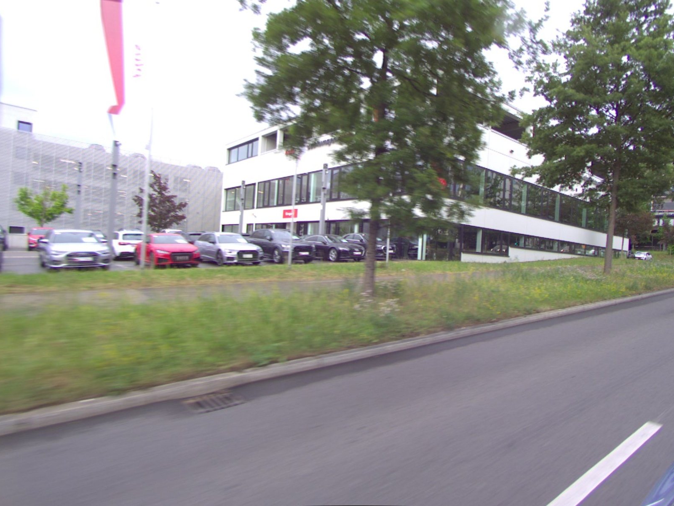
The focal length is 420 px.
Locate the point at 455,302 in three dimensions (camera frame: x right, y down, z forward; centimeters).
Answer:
(249, 100, 869)

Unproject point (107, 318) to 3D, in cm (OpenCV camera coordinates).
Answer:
(-294, 81, 552)

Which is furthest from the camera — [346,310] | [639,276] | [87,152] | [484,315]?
[87,152]

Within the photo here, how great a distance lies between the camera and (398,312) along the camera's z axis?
781 cm

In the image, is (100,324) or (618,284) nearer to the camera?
(100,324)

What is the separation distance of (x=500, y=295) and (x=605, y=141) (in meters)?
11.1

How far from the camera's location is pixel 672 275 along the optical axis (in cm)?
1857

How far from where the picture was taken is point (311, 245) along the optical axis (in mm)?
20571

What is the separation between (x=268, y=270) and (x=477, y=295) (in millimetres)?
7682

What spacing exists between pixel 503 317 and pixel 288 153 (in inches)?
208

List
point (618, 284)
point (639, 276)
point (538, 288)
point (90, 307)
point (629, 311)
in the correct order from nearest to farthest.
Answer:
point (90, 307)
point (629, 311)
point (538, 288)
point (618, 284)
point (639, 276)

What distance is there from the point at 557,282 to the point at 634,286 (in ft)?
11.8

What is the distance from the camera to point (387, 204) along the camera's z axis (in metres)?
7.14

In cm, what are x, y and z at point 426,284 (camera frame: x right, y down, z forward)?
(229, 77, 1054)

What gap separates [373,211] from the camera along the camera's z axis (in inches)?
284

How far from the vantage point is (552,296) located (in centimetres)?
1067

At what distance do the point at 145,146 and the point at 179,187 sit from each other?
159ft

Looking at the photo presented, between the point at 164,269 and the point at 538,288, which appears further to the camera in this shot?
the point at 164,269

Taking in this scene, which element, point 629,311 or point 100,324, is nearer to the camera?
point 100,324

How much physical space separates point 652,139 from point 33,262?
27041mm

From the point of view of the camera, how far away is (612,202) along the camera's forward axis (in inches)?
640

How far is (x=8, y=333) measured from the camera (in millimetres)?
5035

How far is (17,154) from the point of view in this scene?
47323mm
